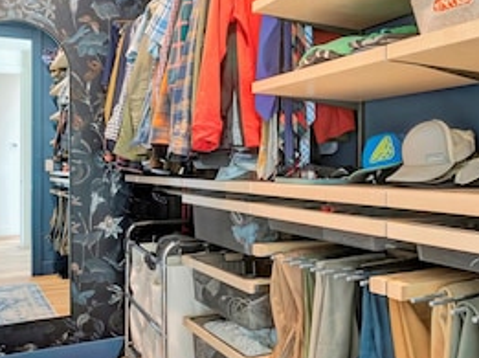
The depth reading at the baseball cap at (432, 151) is 5.2 ft.
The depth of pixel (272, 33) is 6.3 ft.
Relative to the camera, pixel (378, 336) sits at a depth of 4.8 ft.
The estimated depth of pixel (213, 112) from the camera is 6.3 ft.
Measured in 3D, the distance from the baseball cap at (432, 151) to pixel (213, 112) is 2.2 ft.
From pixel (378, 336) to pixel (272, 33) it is 3.1 ft.
